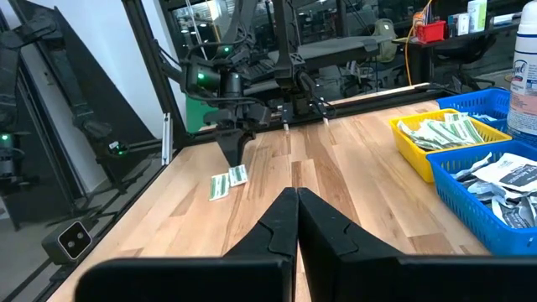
Input: The blue bin near [506, 240] — how far ahead of the fingertips along the approach axis?
(a) 0.16 m (b) 0.09 m (c) 0.05 m (d) 0.03 m
Output: b
Input: Still short of the yellow bin near [492, 135] after the jaws advance 0.1 m straight ahead?
(a) Yes (b) No
Output: a
Input: In the wrist view, how should the gripper be shifted to sit in line with the blue bin near [506, 240]?
(a) right: 0.19 m and down: 0.10 m (b) left: 0.19 m and up: 0.10 m (c) left: 0.19 m and down: 0.10 m (d) right: 0.19 m and up: 0.10 m
Output: a
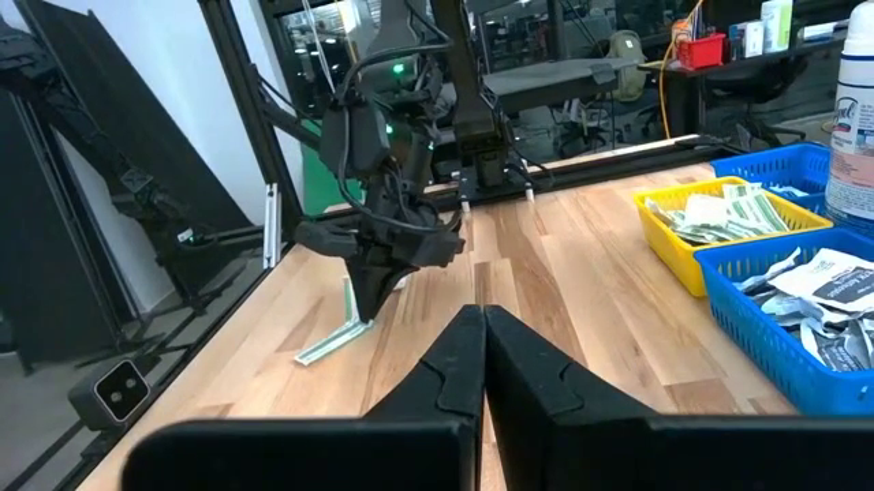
Input: The blue bin near [826, 393] — how far ahead of the fingertips along the approach axis?
(a) 0.09 m (b) 0.16 m (c) 0.26 m
Output: a
Input: Still short of the yellow bin near [672, 247] after the jaws advance 0.5 m straight ahead?
(a) Yes (b) No
Output: b
Input: In the wrist view, how should the gripper be shifted to sit in line with the blue bin near [826, 393]?
(a) left: 0.19 m and down: 0.10 m (b) right: 0.19 m and down: 0.10 m (c) left: 0.19 m and up: 0.10 m (d) right: 0.19 m and up: 0.10 m
Output: b
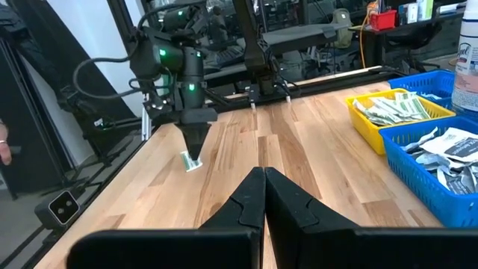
Input: The yellow bin near [366, 127] — how far ahead of the fingertips along the approach axis?
(a) 0.28 m (b) 0.20 m
Output: a
Input: Still short of the blue bin near [453, 208] after the jaws advance 0.045 m straight ahead?
(a) No (b) Yes
Output: b
Input: In the wrist view, how should the gripper be shifted to sit in line with the blue bin near [453, 208]?
(a) right: 0.19 m and up: 0.09 m (b) left: 0.19 m and up: 0.09 m (c) right: 0.19 m and down: 0.09 m (d) left: 0.19 m and down: 0.09 m
Output: c
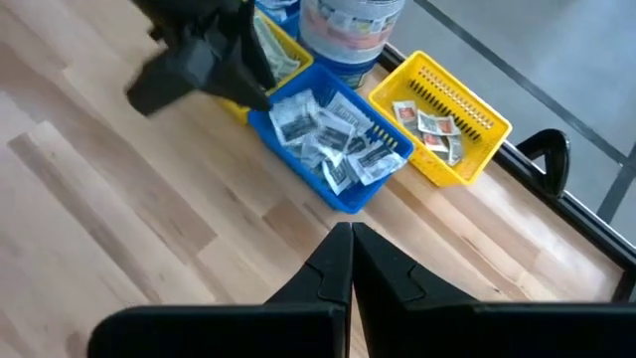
Input: The white packet near [343, 108] — how far ahead of the fingertips along the approach axis?
(a) 0.47 m (b) 0.29 m
Output: b
Input: Still short of the blue bin near [316, 80] after the jaws advance 0.62 m straight ahead?
(a) No (b) Yes
Output: a
Input: In the wrist view, how should the gripper be shifted to sit in line with the blue bin near [316, 80]?
(a) left: 0.02 m and up: 0.03 m (b) right: 0.02 m and up: 0.03 m (c) right: 0.02 m and down: 0.03 m (d) left: 0.02 m and down: 0.03 m
Output: a
